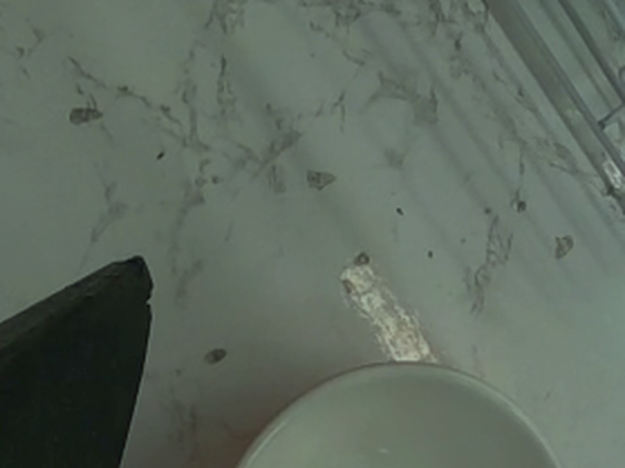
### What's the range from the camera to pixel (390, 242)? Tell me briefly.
Maybe 33.1 centimeters.

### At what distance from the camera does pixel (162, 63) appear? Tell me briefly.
Approximately 32.0 centimeters.

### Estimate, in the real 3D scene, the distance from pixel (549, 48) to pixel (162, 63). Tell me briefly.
That's roughly 16.2 centimeters.

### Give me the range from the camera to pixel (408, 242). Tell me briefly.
Looks like 33.3 centimeters.

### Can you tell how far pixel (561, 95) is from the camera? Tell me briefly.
36.2 centimeters or so.

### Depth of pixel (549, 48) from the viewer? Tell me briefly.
36.4 centimeters.

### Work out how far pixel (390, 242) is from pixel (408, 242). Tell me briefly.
0.7 centimeters

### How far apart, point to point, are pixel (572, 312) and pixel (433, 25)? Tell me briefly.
~12.9 centimeters

